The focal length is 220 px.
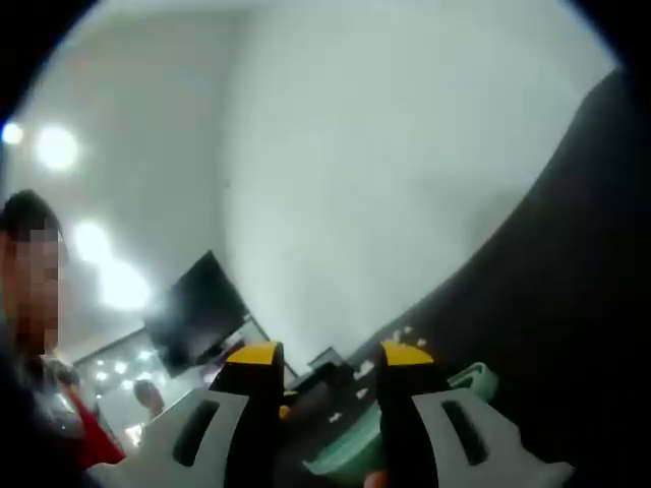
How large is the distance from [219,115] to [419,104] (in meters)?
1.328

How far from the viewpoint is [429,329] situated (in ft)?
1.043

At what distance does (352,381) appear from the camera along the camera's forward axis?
40.0 centimetres

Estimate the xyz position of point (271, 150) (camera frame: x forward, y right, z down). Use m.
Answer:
(0.970, -0.282, -0.464)

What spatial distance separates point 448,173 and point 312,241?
0.676 metres

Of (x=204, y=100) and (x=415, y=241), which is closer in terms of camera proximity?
(x=415, y=241)

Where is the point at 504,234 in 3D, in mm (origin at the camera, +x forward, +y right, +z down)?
(338, 365, -22)

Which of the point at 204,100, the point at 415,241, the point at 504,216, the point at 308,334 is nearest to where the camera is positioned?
the point at 504,216

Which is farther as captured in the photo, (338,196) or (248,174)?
(248,174)

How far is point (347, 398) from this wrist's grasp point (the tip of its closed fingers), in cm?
28.6

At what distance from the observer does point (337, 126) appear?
66.7cm

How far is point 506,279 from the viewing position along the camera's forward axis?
195mm

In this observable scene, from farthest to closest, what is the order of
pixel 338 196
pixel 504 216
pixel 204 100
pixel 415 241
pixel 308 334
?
pixel 308 334
pixel 204 100
pixel 338 196
pixel 415 241
pixel 504 216

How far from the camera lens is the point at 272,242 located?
1295 millimetres

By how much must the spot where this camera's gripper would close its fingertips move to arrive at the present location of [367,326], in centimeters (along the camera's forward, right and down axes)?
(84.9, 17.9, 34.1)

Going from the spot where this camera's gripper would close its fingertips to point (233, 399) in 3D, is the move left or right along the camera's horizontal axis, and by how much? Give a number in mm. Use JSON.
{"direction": "left", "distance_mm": 42}

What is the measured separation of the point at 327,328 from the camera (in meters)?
1.259

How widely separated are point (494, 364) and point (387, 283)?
0.701m

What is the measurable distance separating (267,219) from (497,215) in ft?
3.723

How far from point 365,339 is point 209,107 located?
171.7cm

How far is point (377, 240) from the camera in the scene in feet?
2.450

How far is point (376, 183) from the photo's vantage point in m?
0.660

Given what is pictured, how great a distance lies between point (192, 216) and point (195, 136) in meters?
0.640

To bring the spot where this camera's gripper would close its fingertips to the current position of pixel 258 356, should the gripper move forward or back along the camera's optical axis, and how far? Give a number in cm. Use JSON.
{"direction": "back", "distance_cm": 4.2}

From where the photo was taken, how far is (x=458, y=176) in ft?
1.539

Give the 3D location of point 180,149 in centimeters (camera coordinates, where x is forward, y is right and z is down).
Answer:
(109.5, -99.1, -63.7)

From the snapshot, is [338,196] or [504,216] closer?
[504,216]
